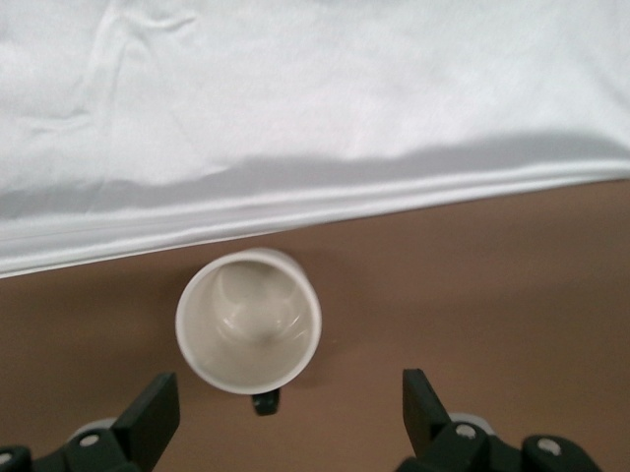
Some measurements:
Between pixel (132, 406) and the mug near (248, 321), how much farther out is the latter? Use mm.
204 mm.

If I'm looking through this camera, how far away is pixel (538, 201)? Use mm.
334 mm.

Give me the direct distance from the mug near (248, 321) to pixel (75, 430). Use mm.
179 mm.

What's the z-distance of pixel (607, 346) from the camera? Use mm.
345 mm.

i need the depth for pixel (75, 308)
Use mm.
321 mm.

